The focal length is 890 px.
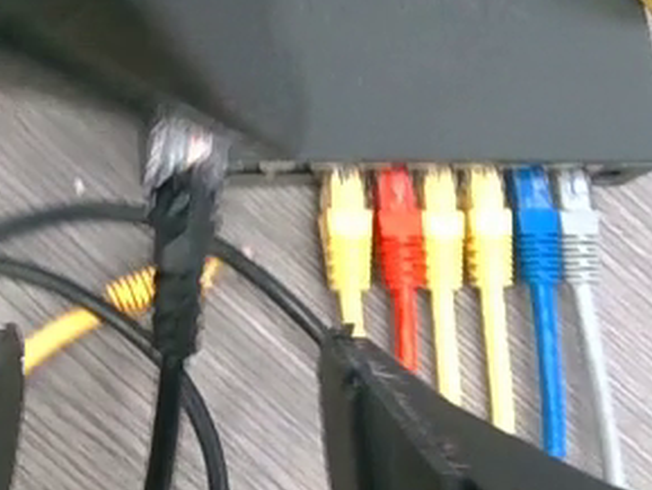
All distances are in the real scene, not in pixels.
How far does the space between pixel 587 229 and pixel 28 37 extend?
20.0cm

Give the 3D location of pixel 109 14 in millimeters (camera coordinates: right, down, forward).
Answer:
(-25, -27, 102)

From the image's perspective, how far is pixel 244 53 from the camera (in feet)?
0.45

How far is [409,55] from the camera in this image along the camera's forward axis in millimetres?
260

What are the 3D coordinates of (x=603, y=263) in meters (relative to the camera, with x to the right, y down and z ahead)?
(0.086, 0.006, 0.294)

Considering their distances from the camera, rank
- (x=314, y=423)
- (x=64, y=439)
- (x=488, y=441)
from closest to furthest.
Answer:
(x=488, y=441) → (x=64, y=439) → (x=314, y=423)

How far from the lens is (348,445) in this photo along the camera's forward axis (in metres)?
0.14

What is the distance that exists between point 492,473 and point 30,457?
0.543ft

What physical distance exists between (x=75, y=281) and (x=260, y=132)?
11.0 centimetres

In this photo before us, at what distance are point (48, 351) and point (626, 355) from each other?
0.578 feet

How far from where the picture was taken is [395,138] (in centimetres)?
25.2

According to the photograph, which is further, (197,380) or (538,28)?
(538,28)

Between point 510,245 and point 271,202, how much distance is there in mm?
71

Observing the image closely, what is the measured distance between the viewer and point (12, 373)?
5.25 inches

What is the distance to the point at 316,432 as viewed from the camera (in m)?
0.25

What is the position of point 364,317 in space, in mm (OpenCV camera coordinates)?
(10, 21, 263)

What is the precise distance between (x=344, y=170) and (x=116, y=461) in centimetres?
10.2

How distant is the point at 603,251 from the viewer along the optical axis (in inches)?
11.61

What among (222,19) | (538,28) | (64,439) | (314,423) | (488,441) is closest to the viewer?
(488,441)

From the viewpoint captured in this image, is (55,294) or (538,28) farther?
(538,28)

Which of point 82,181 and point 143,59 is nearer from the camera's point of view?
point 143,59

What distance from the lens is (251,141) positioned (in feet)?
0.50

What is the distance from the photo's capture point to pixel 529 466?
95 mm
